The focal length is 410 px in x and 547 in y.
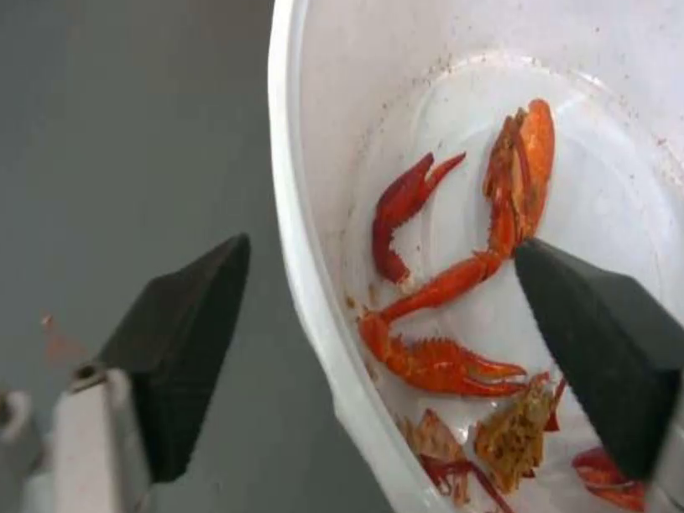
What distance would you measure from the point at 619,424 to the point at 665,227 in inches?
5.69

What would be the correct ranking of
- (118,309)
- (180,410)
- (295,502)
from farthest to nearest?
(118,309) > (295,502) > (180,410)

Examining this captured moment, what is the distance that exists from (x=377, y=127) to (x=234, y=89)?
81 mm

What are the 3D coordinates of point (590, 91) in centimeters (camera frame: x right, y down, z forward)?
(12.4, -6.1, 19.9)

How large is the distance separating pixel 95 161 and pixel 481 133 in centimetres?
18.6

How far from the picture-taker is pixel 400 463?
74mm

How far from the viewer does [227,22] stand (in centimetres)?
22.9

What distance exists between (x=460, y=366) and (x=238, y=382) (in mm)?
89

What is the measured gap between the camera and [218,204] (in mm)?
192

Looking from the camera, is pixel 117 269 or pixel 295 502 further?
pixel 117 269

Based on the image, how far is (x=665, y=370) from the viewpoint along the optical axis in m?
0.08

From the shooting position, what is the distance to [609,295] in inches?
3.66

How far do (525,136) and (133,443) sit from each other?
0.17m

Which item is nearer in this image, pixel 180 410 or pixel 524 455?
pixel 180 410

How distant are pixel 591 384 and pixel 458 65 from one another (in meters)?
0.14

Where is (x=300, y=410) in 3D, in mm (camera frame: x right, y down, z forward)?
(-16, 46, 162)

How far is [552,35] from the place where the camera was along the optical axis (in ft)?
0.63

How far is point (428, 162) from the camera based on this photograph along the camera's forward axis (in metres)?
0.18

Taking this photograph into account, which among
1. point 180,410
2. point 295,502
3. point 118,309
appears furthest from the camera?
point 118,309

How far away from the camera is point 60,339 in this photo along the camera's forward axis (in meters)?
0.17

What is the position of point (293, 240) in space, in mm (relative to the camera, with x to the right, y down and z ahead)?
(-10, -2, 86)

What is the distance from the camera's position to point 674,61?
181mm
